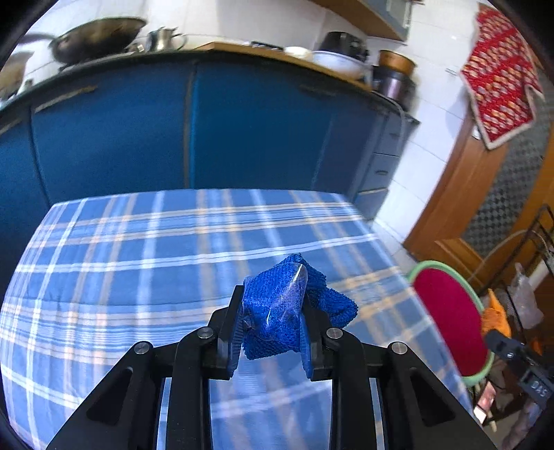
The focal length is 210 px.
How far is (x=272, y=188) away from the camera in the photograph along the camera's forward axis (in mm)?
701

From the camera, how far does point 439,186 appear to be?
929 millimetres

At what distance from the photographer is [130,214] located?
256mm

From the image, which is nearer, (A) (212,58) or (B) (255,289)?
(B) (255,289)

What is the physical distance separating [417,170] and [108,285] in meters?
1.467

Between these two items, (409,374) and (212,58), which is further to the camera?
(212,58)

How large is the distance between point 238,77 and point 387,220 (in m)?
1.336

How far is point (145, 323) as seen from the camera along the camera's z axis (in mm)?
155

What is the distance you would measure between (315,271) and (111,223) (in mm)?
277

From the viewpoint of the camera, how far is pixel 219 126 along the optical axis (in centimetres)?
45.7

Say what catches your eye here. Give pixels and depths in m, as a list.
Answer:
- blue cloth wad (277, 312): 0.091 m

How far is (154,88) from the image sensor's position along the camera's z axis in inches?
12.24

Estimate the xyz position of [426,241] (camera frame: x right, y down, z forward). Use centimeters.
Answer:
(95.8, 3.4, 107.5)

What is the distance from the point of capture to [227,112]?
0.443m

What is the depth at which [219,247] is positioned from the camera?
24.1cm

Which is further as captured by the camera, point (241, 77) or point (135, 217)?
point (241, 77)

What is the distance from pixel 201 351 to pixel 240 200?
27.3 centimetres

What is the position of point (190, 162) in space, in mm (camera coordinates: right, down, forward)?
(-200, -182, 481)
